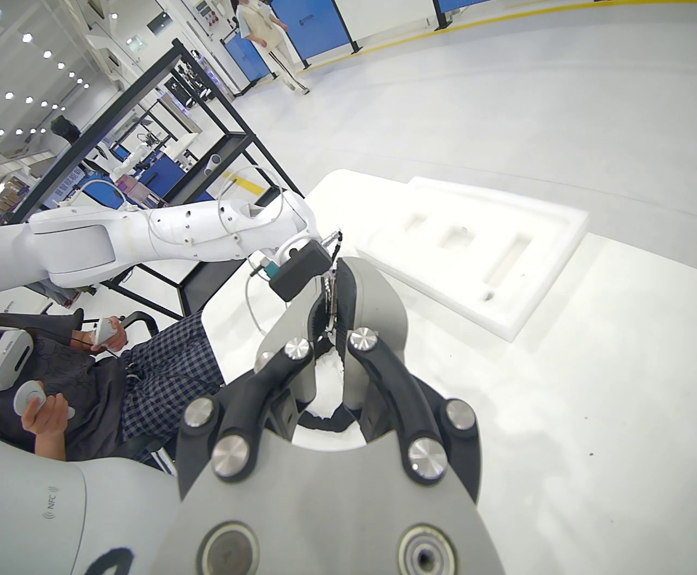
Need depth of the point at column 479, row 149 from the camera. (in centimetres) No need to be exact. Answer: 134 centimetres.
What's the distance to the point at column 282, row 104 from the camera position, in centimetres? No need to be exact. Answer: 356 centimetres.
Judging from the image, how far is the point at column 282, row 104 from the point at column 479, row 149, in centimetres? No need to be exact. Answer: 337 centimetres.
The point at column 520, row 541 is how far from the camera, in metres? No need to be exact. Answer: 0.25 metres.
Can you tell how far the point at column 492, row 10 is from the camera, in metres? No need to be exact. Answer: 2.03 metres.
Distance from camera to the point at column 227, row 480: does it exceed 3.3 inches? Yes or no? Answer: No.
